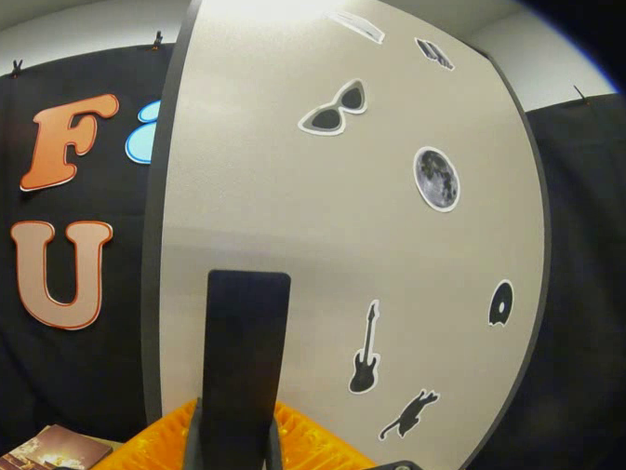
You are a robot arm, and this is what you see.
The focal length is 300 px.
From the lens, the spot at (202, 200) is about 0.129 metres away.
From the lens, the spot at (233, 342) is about 0.099 metres away.
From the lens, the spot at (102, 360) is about 0.569 metres away.
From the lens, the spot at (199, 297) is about 0.124 metres away.
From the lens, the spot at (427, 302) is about 0.169 metres away.
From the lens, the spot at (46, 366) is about 0.524 metres away.
